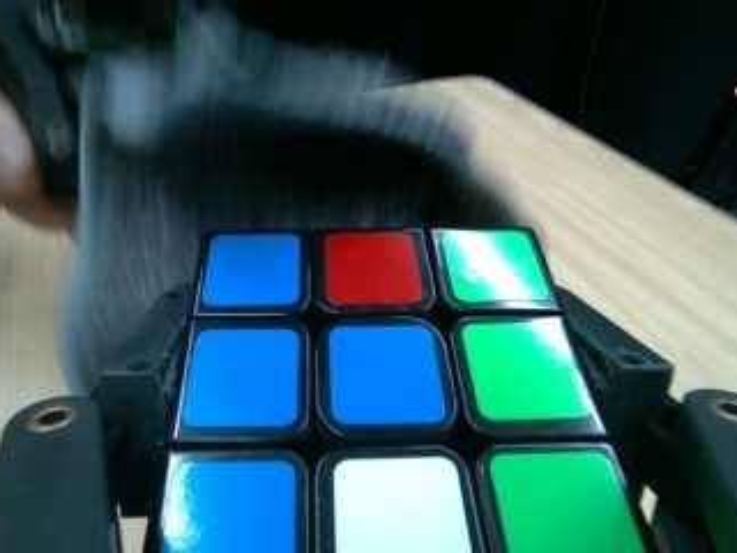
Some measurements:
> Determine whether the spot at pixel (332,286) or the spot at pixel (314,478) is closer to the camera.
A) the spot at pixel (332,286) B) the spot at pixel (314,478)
B) the spot at pixel (314,478)
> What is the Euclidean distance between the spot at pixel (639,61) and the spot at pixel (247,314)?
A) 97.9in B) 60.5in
B) 60.5in
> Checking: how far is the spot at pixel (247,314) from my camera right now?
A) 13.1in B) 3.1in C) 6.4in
B) 3.1in
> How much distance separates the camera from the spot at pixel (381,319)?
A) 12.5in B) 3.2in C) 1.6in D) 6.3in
B) 3.2in
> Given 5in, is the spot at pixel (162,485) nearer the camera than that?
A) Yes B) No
A) Yes
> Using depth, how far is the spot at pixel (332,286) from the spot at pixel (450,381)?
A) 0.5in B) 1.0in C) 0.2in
B) 1.0in
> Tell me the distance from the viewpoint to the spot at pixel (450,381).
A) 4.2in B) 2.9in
B) 2.9in
